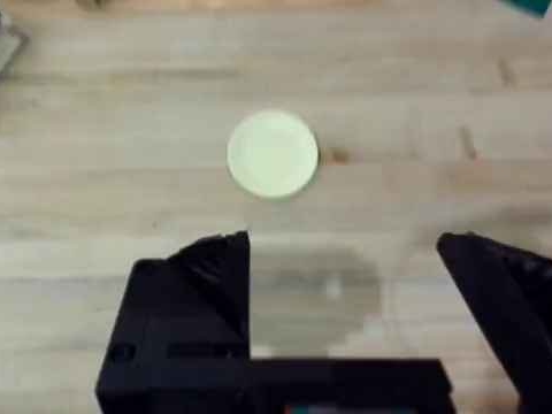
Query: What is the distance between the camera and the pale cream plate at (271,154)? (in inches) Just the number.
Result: 21.4
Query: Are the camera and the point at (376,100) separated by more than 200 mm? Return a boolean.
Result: true
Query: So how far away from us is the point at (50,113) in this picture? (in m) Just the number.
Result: 0.540
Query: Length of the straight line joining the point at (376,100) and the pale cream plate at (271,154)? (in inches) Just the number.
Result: 6.2
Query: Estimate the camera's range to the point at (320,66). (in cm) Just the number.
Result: 56.8
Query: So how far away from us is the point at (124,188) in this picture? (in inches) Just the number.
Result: 20.8
